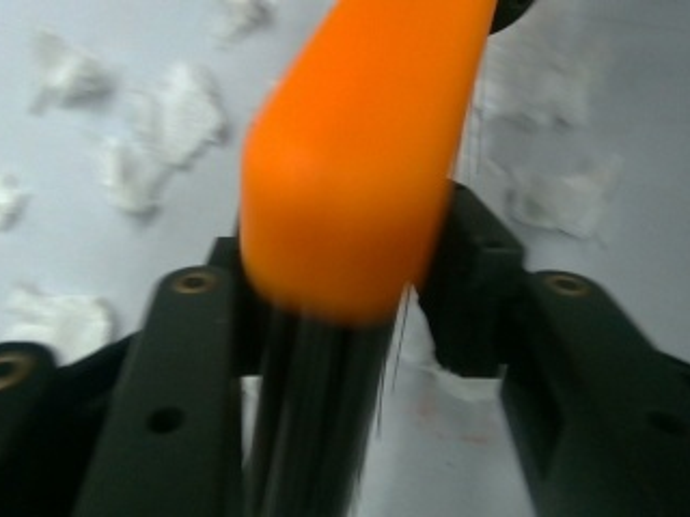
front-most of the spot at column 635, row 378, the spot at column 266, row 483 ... spot at column 635, row 378
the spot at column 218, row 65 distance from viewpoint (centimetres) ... 23
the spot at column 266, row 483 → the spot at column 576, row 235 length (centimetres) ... 15
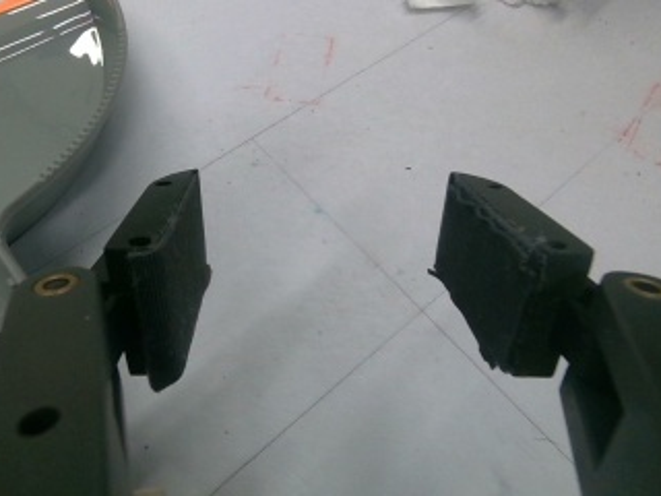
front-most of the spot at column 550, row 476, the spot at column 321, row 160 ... spot at column 550, row 476
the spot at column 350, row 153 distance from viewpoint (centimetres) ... 18
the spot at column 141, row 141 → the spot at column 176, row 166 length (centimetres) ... 2
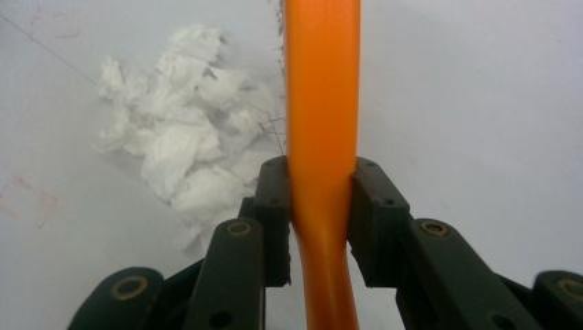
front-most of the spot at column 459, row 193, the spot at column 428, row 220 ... spot at column 428, row 220
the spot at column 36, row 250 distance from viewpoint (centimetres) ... 21
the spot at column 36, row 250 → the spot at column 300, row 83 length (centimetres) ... 24
